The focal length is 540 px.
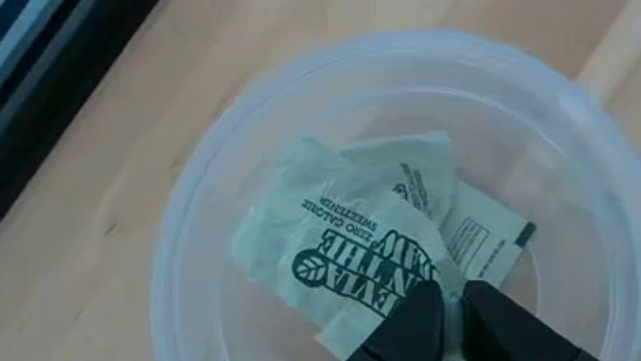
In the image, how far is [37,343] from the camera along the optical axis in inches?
7.64

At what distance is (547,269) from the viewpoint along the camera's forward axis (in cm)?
14.4

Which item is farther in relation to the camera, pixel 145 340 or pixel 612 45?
pixel 145 340

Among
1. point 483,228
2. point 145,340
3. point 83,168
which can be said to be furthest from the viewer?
point 83,168

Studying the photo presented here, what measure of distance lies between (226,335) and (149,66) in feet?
0.360

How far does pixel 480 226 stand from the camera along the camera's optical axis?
0.137 metres

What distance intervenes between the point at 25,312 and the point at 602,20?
0.218 meters

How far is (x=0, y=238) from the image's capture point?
0.212 metres

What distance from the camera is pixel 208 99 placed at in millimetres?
197

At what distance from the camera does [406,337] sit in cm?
7.5

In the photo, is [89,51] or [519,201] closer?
[519,201]

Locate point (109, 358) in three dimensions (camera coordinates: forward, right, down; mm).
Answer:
(183, -70, 60)

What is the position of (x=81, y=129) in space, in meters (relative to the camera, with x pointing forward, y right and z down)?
(0.213, -0.088, -0.019)

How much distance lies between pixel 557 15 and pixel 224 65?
0.114m

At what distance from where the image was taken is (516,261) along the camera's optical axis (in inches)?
5.61

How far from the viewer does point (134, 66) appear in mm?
212

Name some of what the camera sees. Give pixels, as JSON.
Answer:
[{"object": "small round clear plastic cup", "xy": [414, 241]}]

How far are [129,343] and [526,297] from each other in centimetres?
12.9
